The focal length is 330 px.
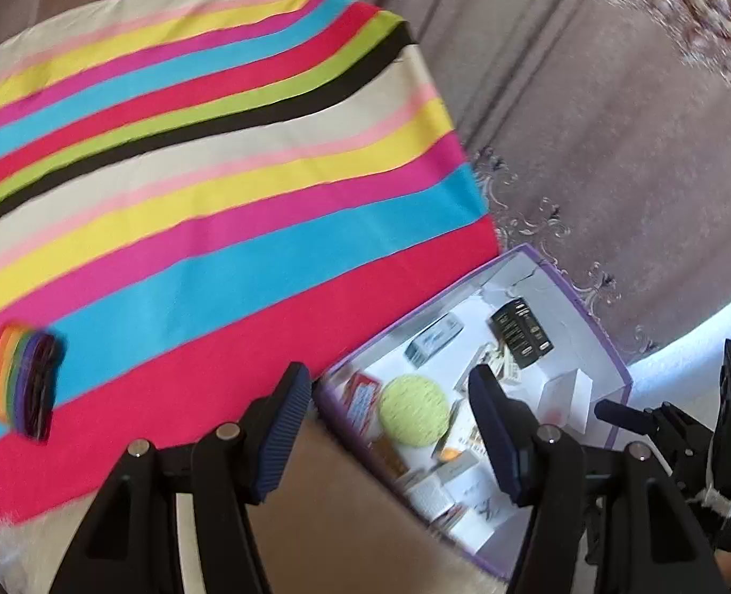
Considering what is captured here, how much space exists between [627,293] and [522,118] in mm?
585

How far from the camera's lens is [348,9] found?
336mm

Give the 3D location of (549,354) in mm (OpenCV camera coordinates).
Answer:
(232, 75, 368)

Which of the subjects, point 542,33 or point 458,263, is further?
point 542,33

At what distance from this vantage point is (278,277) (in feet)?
0.804

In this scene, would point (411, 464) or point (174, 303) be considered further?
point (411, 464)

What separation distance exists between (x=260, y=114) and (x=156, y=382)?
32.3cm

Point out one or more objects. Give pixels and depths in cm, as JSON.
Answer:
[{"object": "striped cloth", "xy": [257, 174], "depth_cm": 29.6}]

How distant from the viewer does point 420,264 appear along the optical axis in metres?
0.299

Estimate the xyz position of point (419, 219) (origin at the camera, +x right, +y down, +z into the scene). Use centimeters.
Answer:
(5.4, -7.9, 32.6)

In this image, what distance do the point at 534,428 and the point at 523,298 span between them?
12.82 inches

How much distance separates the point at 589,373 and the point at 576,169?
64.4 cm

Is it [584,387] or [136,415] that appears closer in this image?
[136,415]

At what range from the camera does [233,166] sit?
293 millimetres

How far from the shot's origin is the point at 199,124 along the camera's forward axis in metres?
0.311

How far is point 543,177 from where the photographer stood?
785 millimetres

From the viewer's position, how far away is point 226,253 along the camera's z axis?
0.239m

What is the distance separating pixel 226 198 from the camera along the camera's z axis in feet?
0.880
